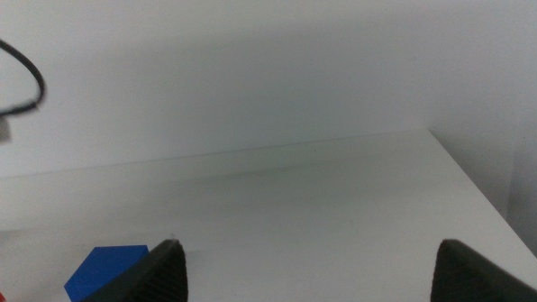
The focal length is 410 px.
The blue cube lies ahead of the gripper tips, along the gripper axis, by 19.8cm.
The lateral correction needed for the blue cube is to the left.
